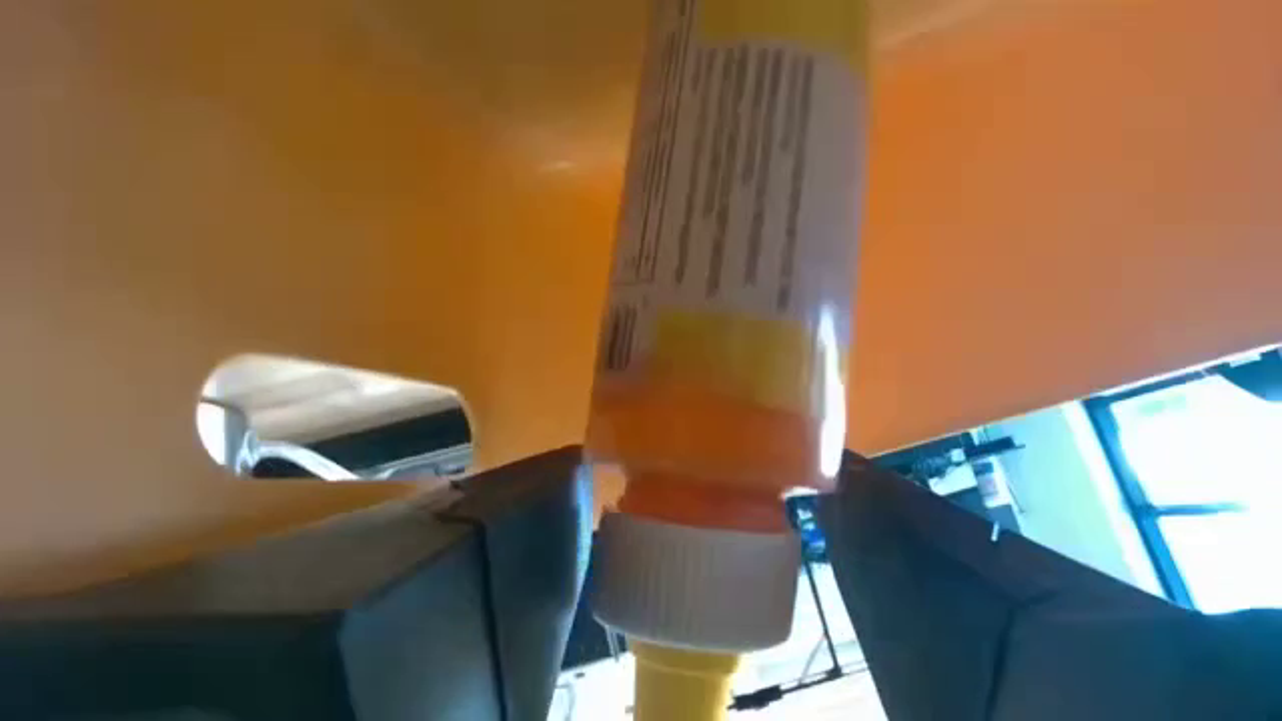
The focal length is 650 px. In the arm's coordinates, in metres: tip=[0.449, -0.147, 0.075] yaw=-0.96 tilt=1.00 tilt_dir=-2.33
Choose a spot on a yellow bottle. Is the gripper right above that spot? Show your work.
Yellow bottle: at (732, 301)
Where the gripper would land: (592, 89)
Gap right in the image ~ 0.007 m
Gap up in the image ~ 0.027 m, after correcting for the viewing angle (in raw pixels, the point is below the landing spot)
Image right, in the arm's axes = (cos(yaw), sin(yaw)) = (cos(-0.96), sin(-0.96)) = (0.574, -0.819)
Image up, in the arm's axes = (-sin(yaw), cos(yaw)) = (0.819, 0.574)
Move = gap right * image right + gap up * image up = 0.007 * (0.574, -0.819) + 0.027 * (0.819, 0.574) = (0.026, 0.010) m
Target = tip + move = (0.449, -0.147) + (0.026, 0.010) = (0.475, -0.137) m
Length of the move = sqrt(0.026**2 + 0.010**2) = 0.028 m
Lined up (within 0.02 m)? 0.028 >= 0.02, so no
